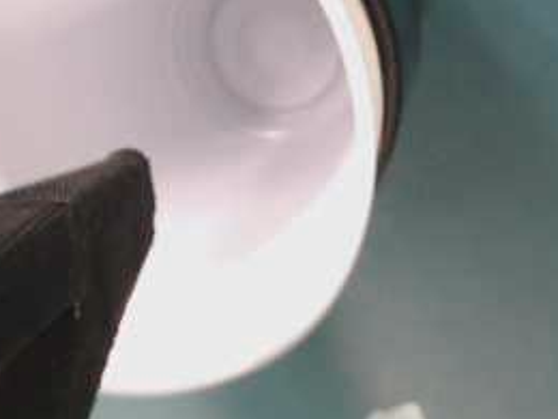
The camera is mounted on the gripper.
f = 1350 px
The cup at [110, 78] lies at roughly 0.241 metres from the camera.
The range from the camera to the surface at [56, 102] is 0.229 metres.
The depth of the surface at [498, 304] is 0.282 metres.
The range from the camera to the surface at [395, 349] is 0.288 metres.
